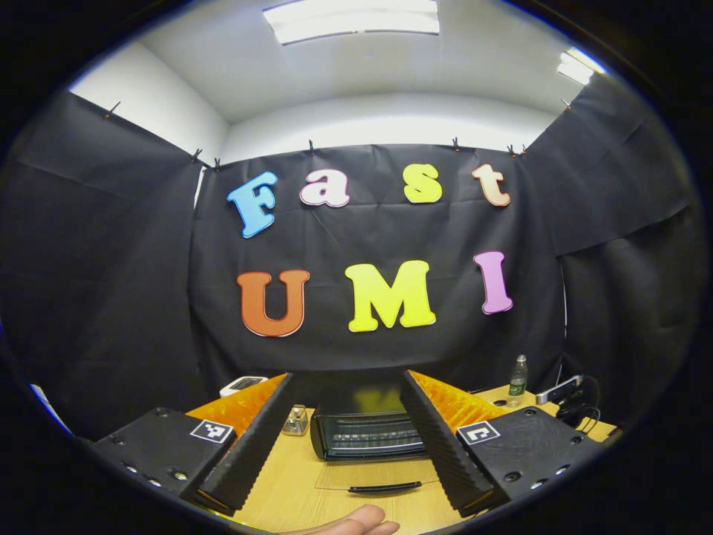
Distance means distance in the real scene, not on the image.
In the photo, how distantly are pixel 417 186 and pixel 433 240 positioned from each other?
0.33m

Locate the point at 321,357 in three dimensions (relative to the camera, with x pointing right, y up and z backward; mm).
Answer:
(-127, -368, -798)

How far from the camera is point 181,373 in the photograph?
666 millimetres

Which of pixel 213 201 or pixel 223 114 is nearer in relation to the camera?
pixel 213 201

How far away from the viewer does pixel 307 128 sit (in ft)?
4.74

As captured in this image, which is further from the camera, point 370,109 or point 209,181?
point 370,109

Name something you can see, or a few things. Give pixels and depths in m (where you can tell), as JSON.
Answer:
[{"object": "small glass jar", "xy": [296, 421]}, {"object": "oven", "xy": [368, 434], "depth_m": 0.475}]

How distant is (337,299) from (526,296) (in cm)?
83.1

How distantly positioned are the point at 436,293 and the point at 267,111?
2205 millimetres

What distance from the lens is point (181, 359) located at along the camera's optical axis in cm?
69.2

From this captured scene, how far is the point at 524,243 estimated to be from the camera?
91.1cm

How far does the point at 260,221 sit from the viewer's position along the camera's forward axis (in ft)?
3.28

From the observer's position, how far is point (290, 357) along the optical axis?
2.624 feet

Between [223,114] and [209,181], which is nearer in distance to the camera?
[209,181]

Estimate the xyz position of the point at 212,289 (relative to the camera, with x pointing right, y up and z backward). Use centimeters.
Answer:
(-61.3, -10.3, -87.1)

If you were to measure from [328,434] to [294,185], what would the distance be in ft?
3.65

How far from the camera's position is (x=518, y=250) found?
35.58 inches

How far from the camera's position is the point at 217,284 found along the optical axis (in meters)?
0.88
